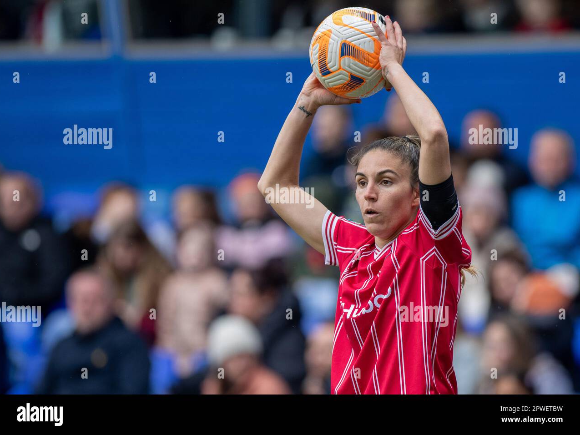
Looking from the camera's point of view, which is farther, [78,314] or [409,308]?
[78,314]

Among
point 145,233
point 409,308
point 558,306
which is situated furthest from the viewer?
point 145,233

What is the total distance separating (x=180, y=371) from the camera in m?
12.6

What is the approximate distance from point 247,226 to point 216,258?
1.50 ft

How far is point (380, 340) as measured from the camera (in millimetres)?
6422

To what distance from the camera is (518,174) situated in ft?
41.9

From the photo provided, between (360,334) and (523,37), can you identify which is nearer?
(360,334)

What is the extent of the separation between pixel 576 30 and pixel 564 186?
7.34 feet

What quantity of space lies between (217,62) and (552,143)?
3.89 meters

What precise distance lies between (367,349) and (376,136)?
20.1 feet

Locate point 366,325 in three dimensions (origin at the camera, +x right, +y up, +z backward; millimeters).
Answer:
(282, -398, -6469)

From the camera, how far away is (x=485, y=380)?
11.0 meters

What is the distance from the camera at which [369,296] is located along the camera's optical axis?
646cm

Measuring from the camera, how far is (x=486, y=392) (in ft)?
35.7

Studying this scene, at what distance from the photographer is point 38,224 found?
14468 millimetres

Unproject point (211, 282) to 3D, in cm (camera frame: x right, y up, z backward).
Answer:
(-58, -49, -1306)

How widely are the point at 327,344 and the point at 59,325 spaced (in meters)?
2.97

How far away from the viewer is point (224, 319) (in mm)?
12641

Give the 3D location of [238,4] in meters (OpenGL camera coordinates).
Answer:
(-0.45, 1.85, -15.27)

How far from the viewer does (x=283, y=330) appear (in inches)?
475

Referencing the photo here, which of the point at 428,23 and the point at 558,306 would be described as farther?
the point at 428,23

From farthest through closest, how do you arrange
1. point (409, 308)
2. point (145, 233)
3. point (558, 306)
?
1. point (145, 233)
2. point (558, 306)
3. point (409, 308)

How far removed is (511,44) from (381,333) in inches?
332
